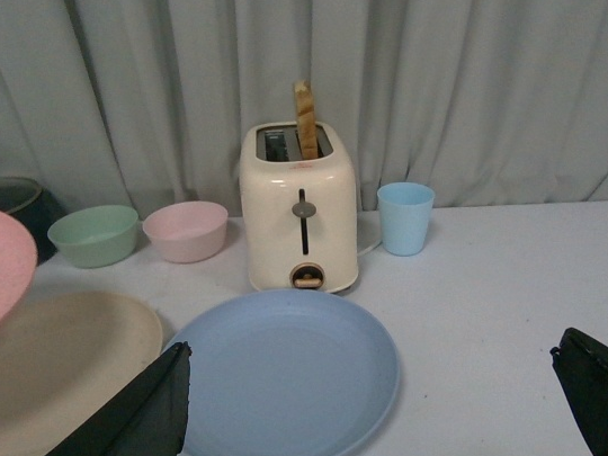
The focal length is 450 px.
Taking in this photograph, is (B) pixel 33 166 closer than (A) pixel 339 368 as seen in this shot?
No

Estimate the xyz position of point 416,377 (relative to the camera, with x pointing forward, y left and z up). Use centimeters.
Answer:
(42.1, -10.8, -14.4)

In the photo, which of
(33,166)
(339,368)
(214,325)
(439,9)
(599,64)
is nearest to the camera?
(339,368)

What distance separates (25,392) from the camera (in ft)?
1.400

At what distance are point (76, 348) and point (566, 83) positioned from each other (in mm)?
709

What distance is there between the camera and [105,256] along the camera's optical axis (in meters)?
0.622

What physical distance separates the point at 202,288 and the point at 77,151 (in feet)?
0.934

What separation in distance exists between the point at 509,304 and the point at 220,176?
17.22 inches

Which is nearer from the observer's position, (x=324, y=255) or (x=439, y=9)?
(x=324, y=255)

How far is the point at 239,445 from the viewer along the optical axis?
0.365m

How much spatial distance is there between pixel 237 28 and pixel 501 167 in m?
0.437

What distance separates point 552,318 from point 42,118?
2.287 ft

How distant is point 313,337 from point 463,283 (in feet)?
0.691

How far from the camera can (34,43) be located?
573 millimetres

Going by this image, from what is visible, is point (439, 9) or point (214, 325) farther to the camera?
point (439, 9)

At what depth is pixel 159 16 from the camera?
57.5 cm

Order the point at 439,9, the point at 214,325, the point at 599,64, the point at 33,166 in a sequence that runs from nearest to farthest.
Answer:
the point at 214,325 < the point at 439,9 < the point at 599,64 < the point at 33,166

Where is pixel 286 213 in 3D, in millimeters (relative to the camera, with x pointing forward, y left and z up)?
(473, 18, 15)

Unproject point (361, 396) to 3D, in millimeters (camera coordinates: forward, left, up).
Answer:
(401, -53, -154)

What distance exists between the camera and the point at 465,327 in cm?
48.4

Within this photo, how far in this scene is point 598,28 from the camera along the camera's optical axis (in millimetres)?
584

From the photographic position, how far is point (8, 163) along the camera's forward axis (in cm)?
67.1

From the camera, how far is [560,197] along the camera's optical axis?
2.397 feet
